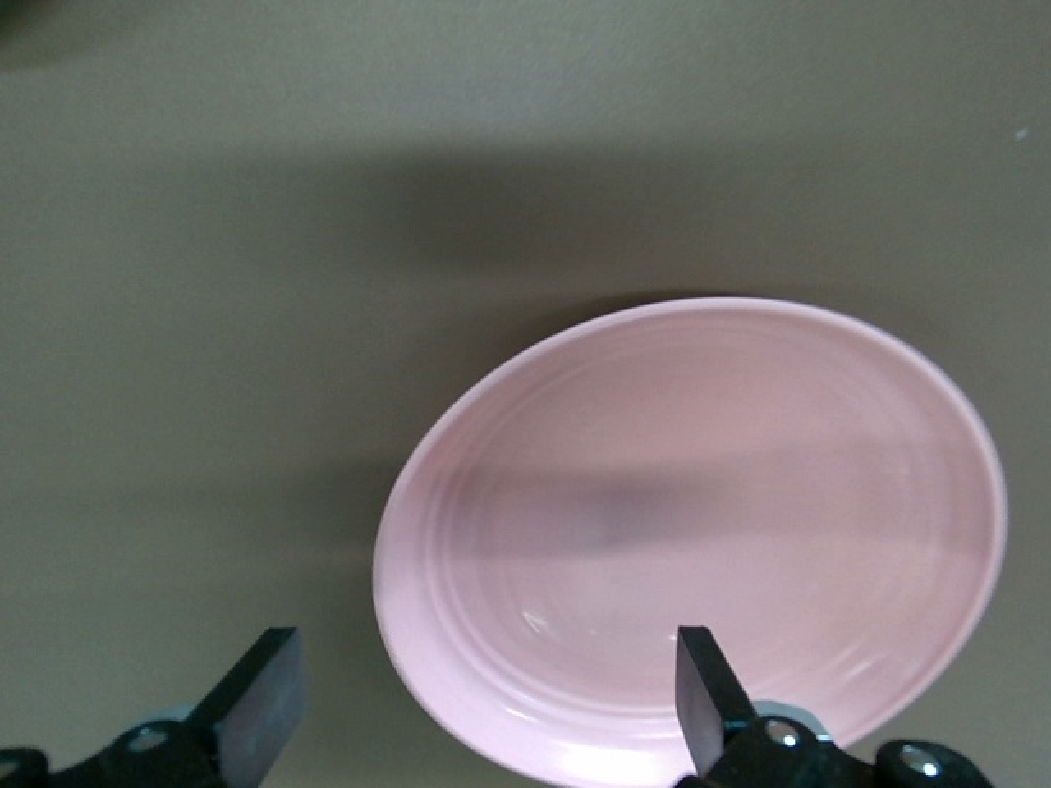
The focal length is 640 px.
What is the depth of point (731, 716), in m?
0.113
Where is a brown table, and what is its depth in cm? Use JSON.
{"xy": [197, 329], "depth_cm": 18.7}
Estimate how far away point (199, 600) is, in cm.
22.9
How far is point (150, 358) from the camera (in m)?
0.190
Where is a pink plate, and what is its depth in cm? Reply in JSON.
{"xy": [690, 524], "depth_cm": 21.5}
